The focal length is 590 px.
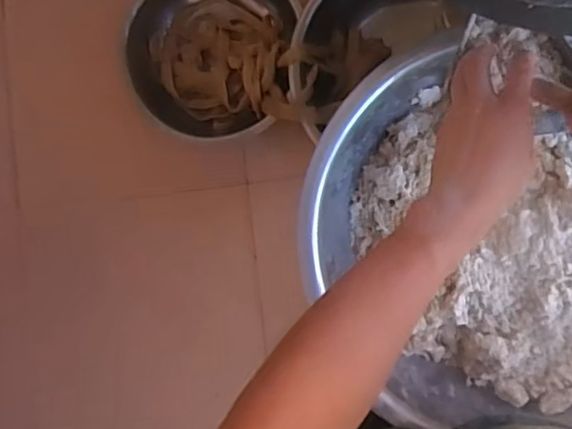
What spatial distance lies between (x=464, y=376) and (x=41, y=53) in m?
1.438

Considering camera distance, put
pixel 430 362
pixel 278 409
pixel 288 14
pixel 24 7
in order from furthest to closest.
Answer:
pixel 24 7 → pixel 288 14 → pixel 430 362 → pixel 278 409

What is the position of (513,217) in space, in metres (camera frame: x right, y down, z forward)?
(0.242, 0.003, 0.607)

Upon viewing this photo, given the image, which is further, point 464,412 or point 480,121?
point 464,412

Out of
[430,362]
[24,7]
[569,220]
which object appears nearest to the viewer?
[569,220]

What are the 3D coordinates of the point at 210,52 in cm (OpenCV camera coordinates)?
(-17.9, -39.8, 146.6)

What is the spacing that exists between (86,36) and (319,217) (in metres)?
1.377

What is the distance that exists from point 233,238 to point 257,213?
243mm

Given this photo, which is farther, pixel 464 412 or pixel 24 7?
pixel 24 7

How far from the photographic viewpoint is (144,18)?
1.419 meters

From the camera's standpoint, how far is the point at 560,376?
2.040 ft

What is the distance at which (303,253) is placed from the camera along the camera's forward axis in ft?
2.055

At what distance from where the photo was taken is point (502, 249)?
0.617m

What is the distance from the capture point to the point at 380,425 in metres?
0.602

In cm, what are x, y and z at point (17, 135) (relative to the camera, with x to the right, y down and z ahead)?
(-67.3, -20.6, 160.7)

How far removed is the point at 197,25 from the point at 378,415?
1119 millimetres

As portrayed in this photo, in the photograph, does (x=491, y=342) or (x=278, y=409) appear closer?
(x=278, y=409)

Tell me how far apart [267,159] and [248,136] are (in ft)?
0.262

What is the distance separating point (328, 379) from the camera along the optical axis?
1.296 ft

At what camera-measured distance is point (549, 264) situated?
600 millimetres

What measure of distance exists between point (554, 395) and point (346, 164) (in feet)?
1.106

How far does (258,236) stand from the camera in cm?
150.2

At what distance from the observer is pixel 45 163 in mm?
1680
